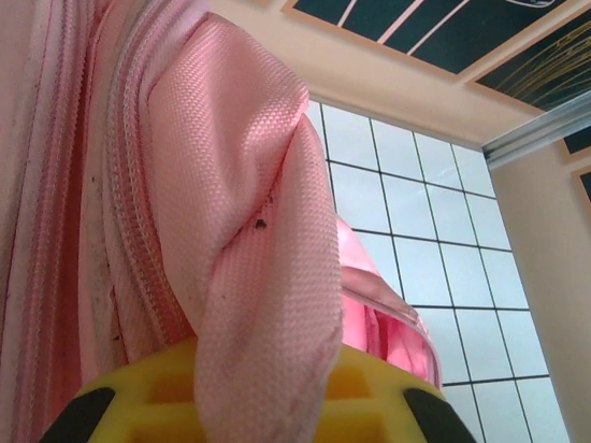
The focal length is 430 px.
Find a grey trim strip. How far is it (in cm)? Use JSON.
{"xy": [568, 117], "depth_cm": 75.1}
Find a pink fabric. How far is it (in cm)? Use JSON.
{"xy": [117, 198], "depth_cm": 9.6}
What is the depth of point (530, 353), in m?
0.66
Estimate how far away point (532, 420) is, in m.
0.61
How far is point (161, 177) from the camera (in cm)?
9.0
